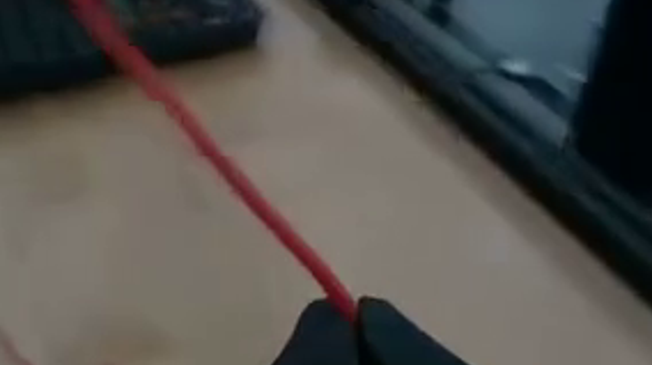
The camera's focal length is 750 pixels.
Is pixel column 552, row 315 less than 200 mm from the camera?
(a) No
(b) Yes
a
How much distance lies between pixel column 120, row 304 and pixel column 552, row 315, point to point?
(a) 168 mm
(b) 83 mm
a
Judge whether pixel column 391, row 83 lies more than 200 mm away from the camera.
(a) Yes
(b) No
a
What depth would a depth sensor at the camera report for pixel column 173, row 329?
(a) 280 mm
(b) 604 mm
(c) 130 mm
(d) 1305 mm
a
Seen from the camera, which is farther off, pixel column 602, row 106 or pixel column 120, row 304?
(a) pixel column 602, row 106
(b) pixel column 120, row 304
a
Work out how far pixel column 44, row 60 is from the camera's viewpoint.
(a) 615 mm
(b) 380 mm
b
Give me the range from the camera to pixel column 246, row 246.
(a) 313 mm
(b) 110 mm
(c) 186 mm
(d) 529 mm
a
